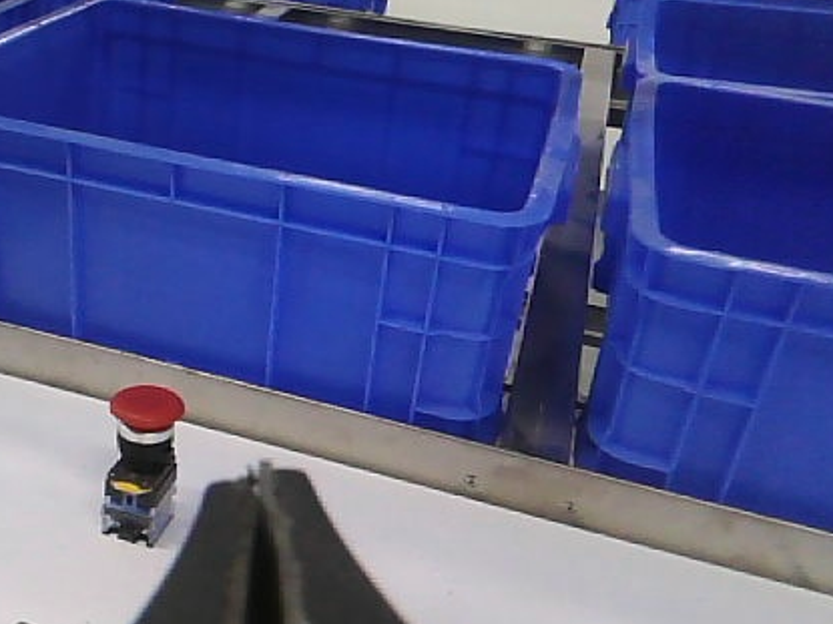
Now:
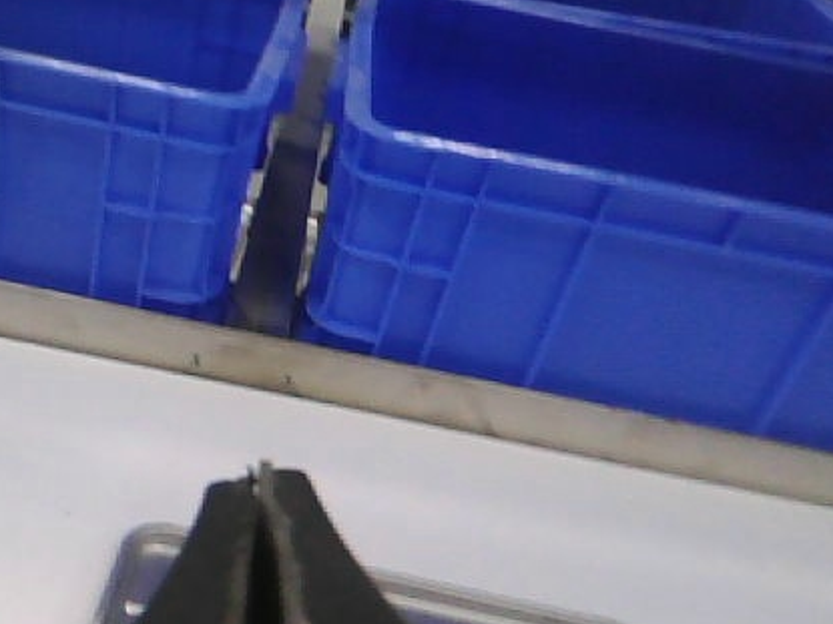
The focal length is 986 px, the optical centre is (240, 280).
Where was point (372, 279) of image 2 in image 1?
[663, 405]
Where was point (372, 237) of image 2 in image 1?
[663, 360]
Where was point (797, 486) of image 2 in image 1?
out of view
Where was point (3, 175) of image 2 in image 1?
[285, 292]
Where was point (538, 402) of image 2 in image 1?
out of view
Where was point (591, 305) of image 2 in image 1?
out of view
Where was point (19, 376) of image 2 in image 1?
hidden
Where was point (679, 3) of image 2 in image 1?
out of view
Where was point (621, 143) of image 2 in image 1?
out of view
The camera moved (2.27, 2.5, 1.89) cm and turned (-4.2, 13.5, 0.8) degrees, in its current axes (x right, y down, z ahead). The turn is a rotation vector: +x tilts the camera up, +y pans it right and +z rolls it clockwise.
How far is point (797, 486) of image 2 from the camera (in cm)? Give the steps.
In image 1: out of view, so can't triangulate
Depth by eye ≈ 59.2 cm
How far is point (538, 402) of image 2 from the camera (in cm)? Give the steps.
In image 1: out of view, so can't triangulate
Depth by eye ≈ 58.6 cm
